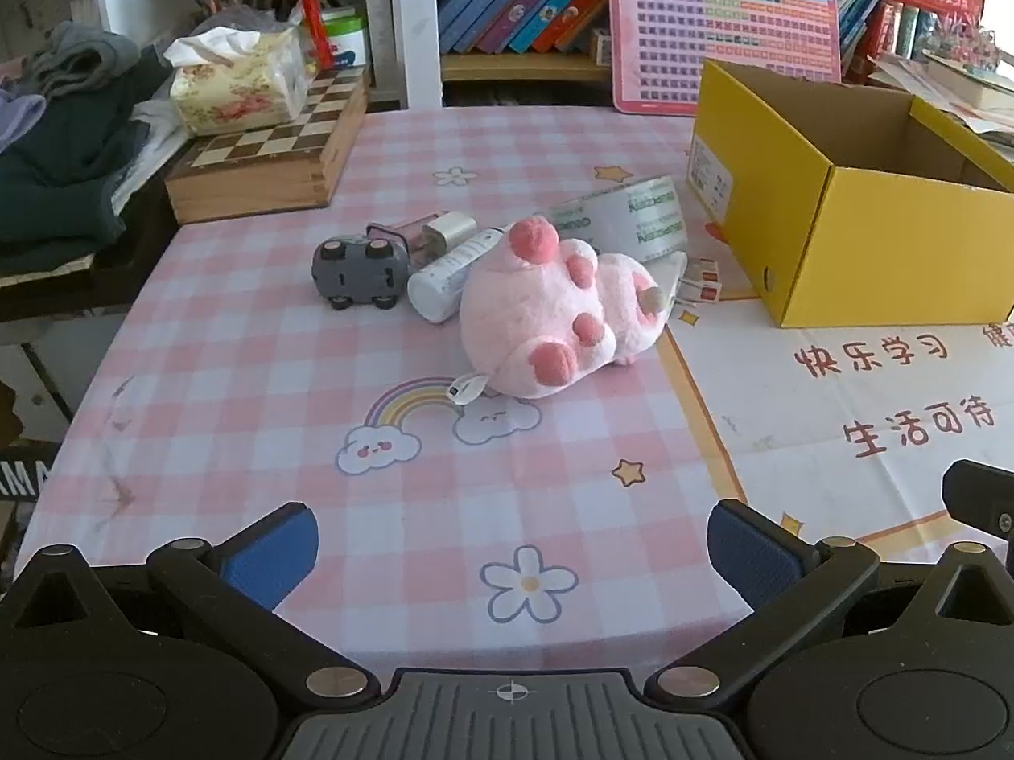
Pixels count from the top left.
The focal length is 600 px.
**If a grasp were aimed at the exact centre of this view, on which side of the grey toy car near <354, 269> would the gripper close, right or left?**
Right

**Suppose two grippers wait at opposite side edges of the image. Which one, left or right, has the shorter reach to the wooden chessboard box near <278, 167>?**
Left

